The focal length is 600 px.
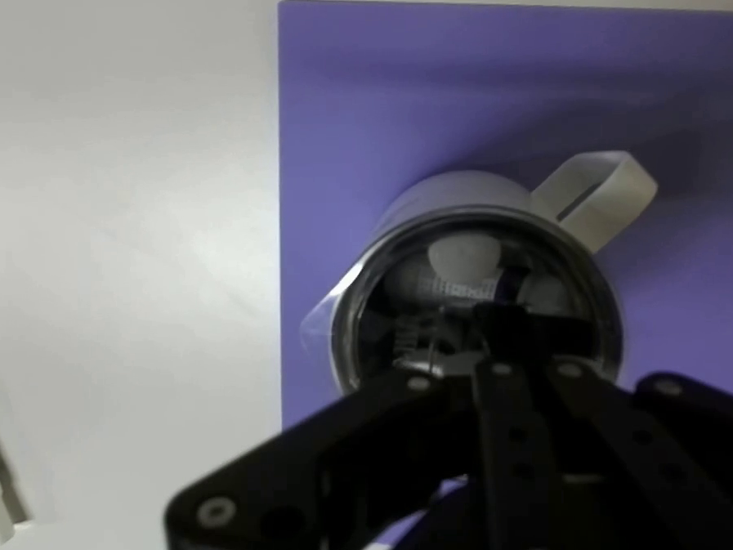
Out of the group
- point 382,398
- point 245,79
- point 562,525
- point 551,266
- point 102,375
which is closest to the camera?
point 562,525

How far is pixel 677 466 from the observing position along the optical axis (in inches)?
3.49

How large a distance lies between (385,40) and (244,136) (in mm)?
73

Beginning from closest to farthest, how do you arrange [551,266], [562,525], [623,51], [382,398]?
[562,525] → [382,398] → [551,266] → [623,51]

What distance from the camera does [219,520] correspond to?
0.278ft

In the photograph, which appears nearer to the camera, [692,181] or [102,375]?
[692,181]

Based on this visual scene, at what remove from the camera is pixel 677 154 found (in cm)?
24.3

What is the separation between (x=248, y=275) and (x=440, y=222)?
0.458ft

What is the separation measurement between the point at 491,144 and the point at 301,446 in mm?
183

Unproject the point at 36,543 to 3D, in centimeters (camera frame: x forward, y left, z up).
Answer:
(34.4, 18.4, -15.1)

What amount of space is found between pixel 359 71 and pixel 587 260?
134mm

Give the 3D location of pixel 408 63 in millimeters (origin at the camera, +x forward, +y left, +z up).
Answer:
(246, -18, 87)

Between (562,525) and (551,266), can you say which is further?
(551,266)

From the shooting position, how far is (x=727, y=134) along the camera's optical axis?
23.8 cm

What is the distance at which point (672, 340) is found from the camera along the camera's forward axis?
0.265 metres

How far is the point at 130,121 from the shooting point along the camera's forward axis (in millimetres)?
270

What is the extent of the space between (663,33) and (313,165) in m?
0.151

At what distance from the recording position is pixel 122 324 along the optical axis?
0.980 feet

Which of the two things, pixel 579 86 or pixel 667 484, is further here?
pixel 579 86

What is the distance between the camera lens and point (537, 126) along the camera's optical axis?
0.246 meters

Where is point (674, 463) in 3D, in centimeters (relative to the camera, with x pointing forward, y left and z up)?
(8.9, -4.7, -2.9)

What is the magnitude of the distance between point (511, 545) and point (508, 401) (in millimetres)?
41

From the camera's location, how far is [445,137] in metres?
0.252
